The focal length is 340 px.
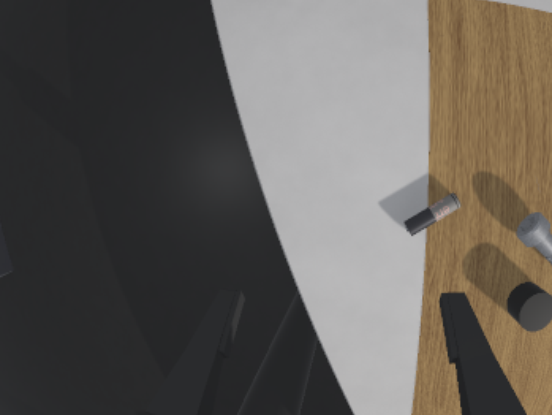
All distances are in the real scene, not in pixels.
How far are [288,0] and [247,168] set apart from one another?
80.5 centimetres

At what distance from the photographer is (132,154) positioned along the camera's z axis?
1182 millimetres

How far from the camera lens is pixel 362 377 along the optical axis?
30.5 cm

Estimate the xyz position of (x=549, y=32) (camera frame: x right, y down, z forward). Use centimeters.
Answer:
(25.1, -17.2, 21.5)

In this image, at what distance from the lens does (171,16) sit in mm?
1087

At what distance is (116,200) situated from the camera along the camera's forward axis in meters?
1.224

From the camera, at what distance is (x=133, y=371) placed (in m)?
1.334

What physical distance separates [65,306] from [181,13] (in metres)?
1.356

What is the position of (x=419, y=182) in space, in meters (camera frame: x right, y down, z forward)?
(0.122, -0.021, 0.269)

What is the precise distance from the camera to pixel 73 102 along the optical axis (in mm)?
1241

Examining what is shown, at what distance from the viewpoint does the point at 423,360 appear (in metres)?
0.287

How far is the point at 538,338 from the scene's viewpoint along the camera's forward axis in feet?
0.835

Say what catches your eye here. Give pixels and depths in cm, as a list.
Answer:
- battery [432,214]: 25.6 cm
- cylinder [530,306]: 22.7 cm
- bolt [546,243]: 22.2 cm

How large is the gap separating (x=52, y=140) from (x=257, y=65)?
1.422 metres

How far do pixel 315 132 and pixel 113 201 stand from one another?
1.160 meters
